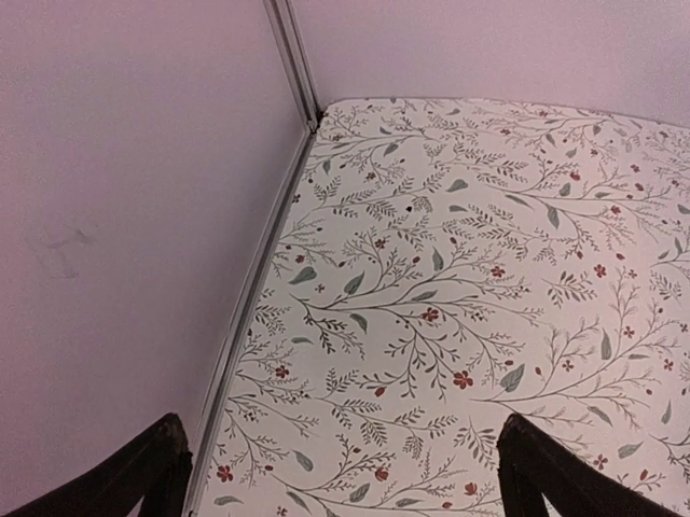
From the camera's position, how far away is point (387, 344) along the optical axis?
1.177 feet

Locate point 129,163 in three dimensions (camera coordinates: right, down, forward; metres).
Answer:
(-0.186, -0.079, 0.281)

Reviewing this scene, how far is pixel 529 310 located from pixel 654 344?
6.17 inches

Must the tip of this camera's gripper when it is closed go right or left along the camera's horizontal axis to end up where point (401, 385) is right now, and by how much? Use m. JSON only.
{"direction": "right", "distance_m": 0.057}

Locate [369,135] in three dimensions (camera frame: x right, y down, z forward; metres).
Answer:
(0.042, -0.180, 0.543)

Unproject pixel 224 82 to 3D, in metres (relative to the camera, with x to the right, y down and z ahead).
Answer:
(-0.142, -0.208, 0.401)

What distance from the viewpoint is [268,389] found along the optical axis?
35.3 centimetres

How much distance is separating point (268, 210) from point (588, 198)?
0.442 metres

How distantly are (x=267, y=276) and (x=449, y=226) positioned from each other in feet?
0.733

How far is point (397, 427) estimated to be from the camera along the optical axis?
1.018 ft

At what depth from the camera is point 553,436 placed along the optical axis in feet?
0.890

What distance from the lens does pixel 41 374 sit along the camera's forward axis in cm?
19.9

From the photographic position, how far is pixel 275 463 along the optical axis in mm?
309

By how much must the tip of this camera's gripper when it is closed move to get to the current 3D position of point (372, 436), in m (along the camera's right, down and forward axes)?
(0.028, 0.117, 0.217)

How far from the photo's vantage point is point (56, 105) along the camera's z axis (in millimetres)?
197

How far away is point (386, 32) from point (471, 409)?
520 millimetres

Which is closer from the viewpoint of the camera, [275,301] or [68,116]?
[68,116]

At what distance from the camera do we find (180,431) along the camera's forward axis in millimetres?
91

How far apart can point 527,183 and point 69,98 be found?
1.653ft

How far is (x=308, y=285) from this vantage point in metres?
0.414

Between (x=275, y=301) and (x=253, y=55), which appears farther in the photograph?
(x=253, y=55)

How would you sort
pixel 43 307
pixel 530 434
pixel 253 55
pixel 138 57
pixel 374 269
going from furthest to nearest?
1. pixel 253 55
2. pixel 374 269
3. pixel 138 57
4. pixel 43 307
5. pixel 530 434

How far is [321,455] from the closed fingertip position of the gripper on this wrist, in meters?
0.254

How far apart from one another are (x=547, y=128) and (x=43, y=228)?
2.057ft

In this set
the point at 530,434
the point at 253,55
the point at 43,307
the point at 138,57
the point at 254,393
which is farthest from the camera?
the point at 253,55

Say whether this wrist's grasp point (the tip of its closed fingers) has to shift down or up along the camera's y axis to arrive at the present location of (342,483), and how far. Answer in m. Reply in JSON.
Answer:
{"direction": "down", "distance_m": 0.156}

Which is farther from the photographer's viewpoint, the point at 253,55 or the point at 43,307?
the point at 253,55
